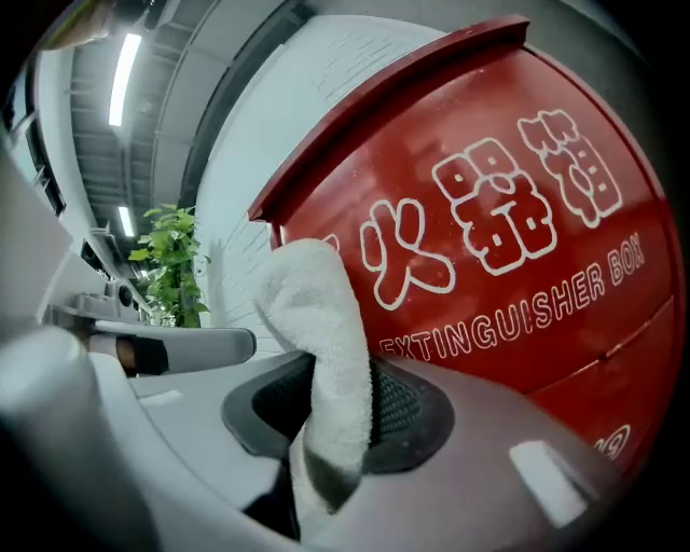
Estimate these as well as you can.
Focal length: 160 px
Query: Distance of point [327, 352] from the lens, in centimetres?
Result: About 7.8 cm from the camera.
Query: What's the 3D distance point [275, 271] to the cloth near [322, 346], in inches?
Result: roughly 2.2 in
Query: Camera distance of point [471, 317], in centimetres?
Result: 6.8 cm, roughly.
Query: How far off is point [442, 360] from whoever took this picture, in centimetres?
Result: Point [442, 360] sits about 7.6 cm away.
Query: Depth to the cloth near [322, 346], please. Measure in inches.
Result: Looks like 3.1 in.
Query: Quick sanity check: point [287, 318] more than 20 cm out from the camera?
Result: No.
